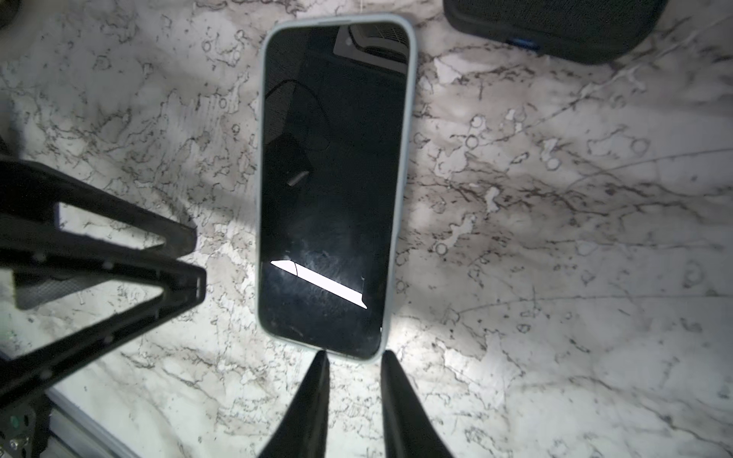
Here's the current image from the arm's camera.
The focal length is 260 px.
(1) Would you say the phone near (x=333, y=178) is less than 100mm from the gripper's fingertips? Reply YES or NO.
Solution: YES
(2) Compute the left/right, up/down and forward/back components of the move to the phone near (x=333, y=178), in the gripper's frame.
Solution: 9mm left, then 48mm up, then 59mm forward
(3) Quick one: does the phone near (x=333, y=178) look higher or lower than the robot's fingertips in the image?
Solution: higher
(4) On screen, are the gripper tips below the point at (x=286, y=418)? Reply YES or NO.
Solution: NO
